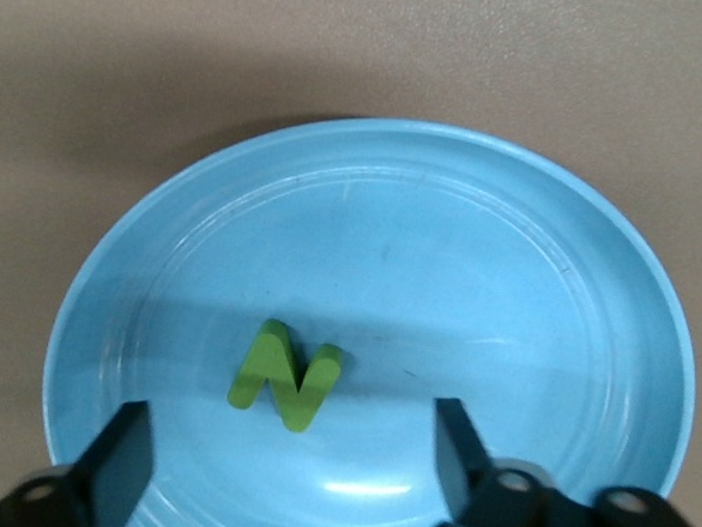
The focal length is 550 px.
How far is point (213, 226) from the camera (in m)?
0.163
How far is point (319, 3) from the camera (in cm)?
15.1
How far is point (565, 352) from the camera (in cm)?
17.8
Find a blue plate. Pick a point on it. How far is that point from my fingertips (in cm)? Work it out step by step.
Where the fingertips would meet: at (292, 417), depth ≈ 16.4 cm
Blue plate: at (468, 272), depth ≈ 17.1 cm
Forward = object depth - fingertip depth = 17.1 - 16.4 = 0.7 cm
Right of the fingertips ≈ 5.5 cm
Down from the fingertips ≈ -4.3 cm
Total distance = √(forward² + right² + down²) = √(0.7² + 5.5² + (-4.3)²) = 7.0 cm
